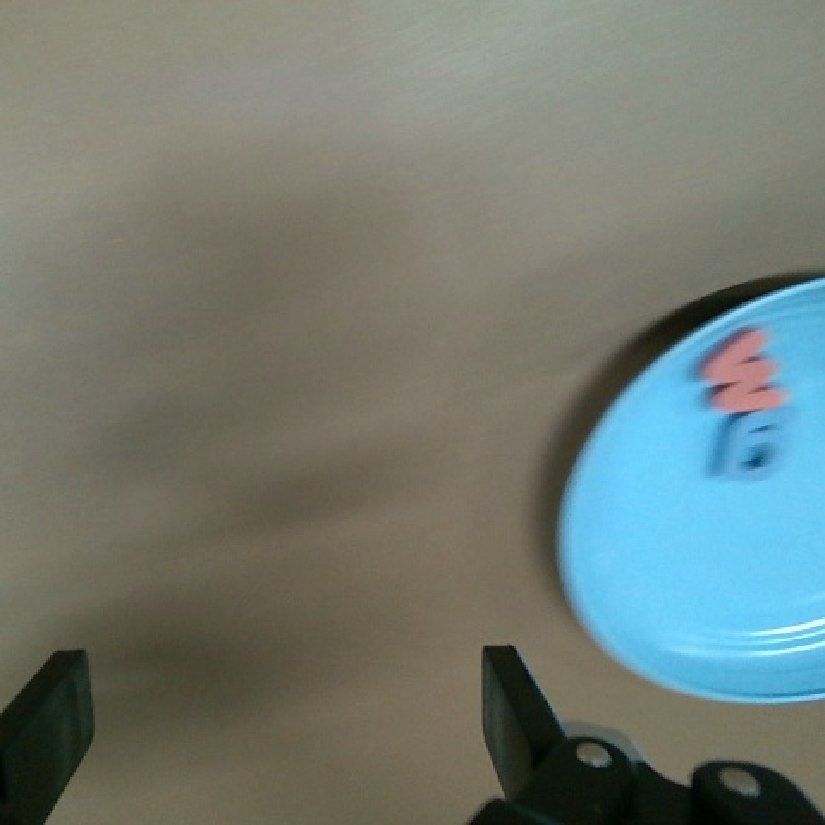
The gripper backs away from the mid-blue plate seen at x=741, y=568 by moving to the left.
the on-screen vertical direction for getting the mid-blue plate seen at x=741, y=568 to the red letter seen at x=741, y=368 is up
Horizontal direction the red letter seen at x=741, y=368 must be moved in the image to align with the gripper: left.
